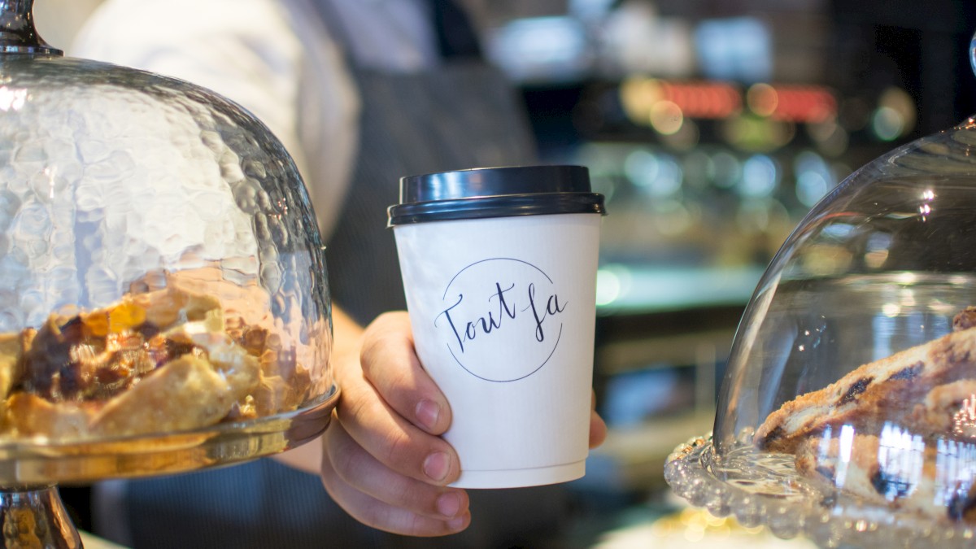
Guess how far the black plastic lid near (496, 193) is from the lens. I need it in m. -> Estimated at 0.519m.
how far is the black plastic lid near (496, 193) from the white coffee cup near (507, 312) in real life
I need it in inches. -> About 1.9in apart.
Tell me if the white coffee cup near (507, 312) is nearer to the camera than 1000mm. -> Yes.
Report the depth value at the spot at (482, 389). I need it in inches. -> The depth is 21.2in.
